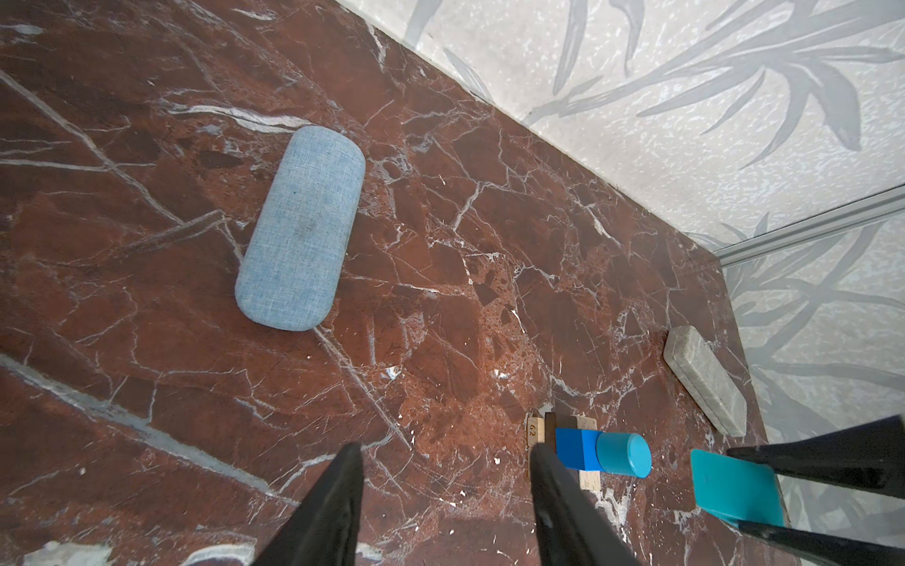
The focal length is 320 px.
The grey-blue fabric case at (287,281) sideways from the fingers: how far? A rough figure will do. Left: 11 cm
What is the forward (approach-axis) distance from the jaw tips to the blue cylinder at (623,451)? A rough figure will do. 11 cm
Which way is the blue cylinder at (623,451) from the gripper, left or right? Right
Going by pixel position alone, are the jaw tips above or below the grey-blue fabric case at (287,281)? Below
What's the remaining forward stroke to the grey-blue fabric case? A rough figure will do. 13 cm
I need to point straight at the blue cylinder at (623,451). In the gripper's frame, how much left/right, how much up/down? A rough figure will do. Right: 14 cm, down: 14 cm
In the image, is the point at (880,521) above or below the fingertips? Below
